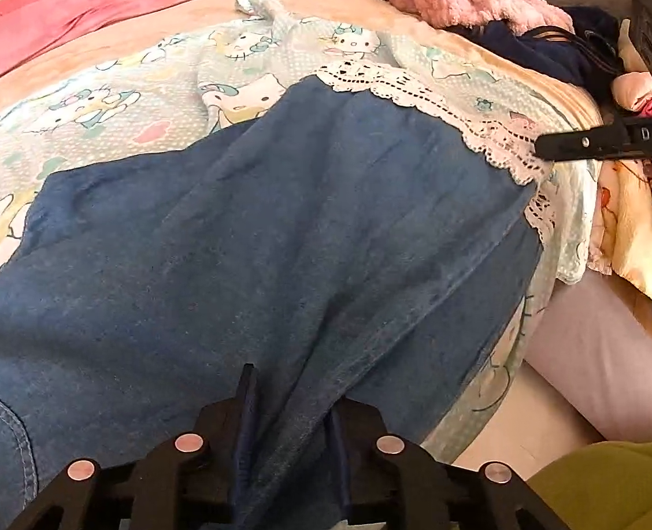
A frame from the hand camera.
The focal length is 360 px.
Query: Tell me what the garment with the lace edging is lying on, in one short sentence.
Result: It is lying on a pale cloth printed with cartoon characters.
Query: what is distance of the Hello Kitty sheet near <71, 114> to the camera
Result: roughly 10.2 in
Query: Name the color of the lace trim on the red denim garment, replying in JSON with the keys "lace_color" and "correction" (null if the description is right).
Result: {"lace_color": "cream white", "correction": "The denim garment is blue, not red."}
Query: What depth does the camera see the spot at <523, 276> at?
Result: roughly 7.2 in
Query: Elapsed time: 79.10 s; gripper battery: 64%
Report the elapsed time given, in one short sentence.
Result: The elapsed time is 79.10 s.
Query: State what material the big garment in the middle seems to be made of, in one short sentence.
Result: It seems to be made of denim.
